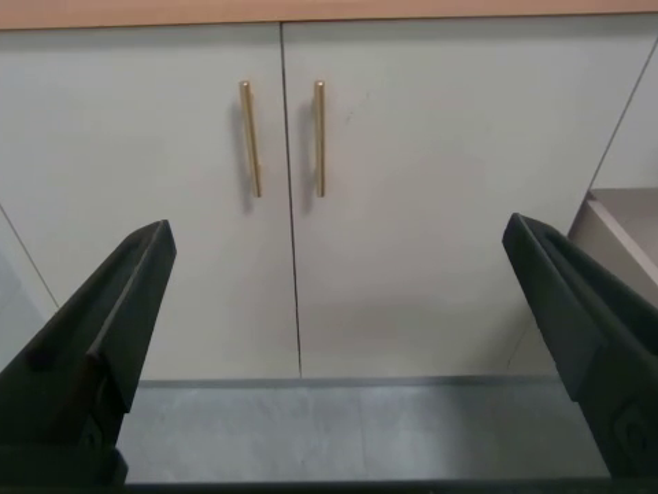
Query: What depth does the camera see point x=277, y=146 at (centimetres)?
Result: approx. 52.9 centimetres
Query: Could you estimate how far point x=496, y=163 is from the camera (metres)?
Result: approx. 0.570 metres
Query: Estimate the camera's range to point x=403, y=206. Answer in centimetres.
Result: approx. 60.3 centimetres
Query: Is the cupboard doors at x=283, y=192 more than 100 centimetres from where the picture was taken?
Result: no
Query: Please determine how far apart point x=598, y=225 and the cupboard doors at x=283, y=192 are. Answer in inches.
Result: approx. 17.1 inches
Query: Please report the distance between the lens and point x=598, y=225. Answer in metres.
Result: approx. 0.623 metres
